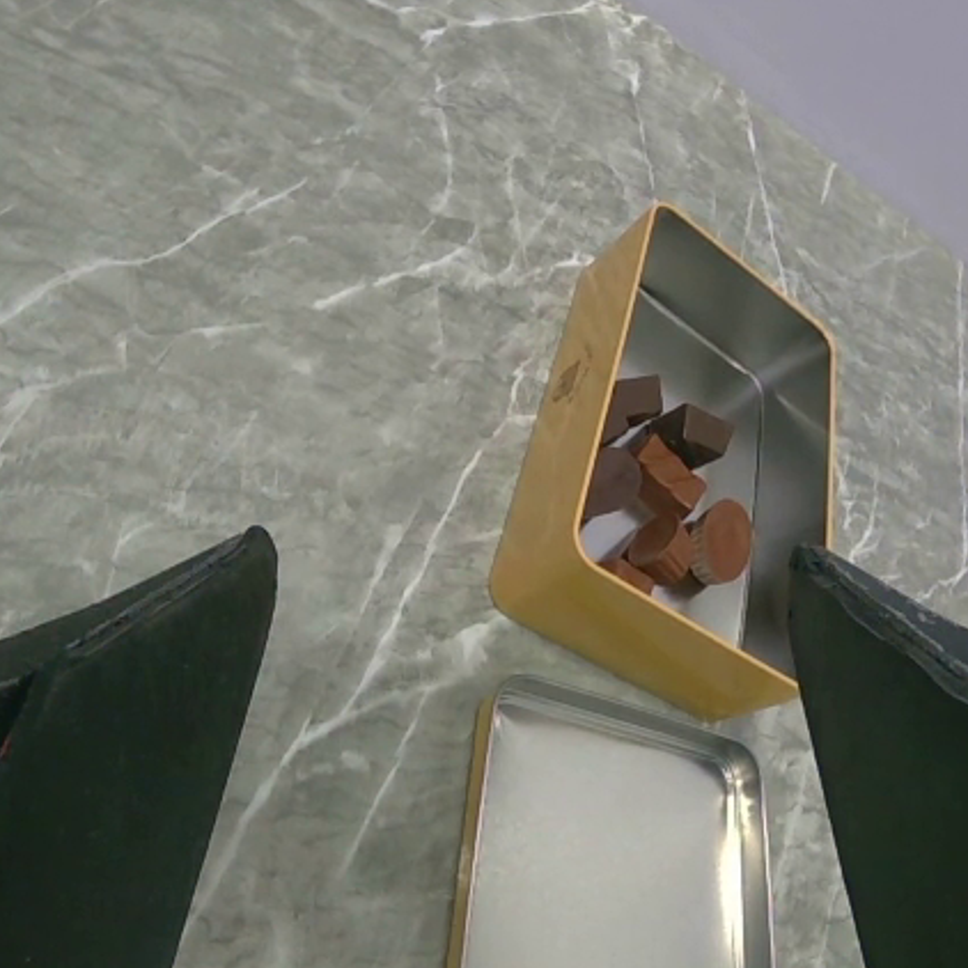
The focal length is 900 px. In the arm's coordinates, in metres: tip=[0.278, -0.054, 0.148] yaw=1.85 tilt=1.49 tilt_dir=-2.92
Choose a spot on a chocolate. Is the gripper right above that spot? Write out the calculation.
Chocolate: at (721, 537)
Where the gripper would land: (242, 742)
Offset right in the image ≈ 0.167 m
Offset up in the image ≈ 0.107 m
Image right, in the arm's axes = (cos(yaw), sin(yaw)) = (cos(1.85), sin(1.85)) = (-0.276, 0.961)
Image up, in the arm's axes = (-sin(yaw), cos(yaw)) = (-0.961, -0.276)
Move = offset right × image right + offset up × image up = 0.167 × (-0.276, 0.961) + 0.107 × (-0.961, -0.276) = (-0.149, 0.131) m
Goal = tip + move = (0.278, -0.054) + (-0.149, 0.131) = (0.129, 0.077) m
Length of the move = √((-0.149)² + 0.131²) = 0.198 m
Lined up (within 0.02 m)? 0.198 ≥ 0.02, so no
